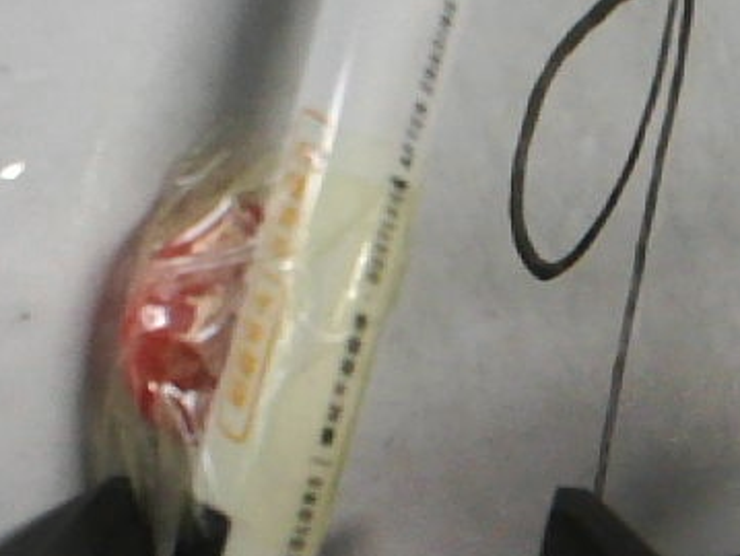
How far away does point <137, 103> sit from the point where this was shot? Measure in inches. approximately 4.6 inches
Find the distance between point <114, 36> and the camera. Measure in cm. approximately 11.2 centimetres
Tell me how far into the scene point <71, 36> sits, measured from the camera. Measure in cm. approximately 10.9 centimetres
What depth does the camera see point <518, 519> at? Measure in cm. approximately 18.3 centimetres
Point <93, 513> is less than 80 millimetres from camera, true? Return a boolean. false
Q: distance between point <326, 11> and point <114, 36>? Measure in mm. approximately 29 millimetres
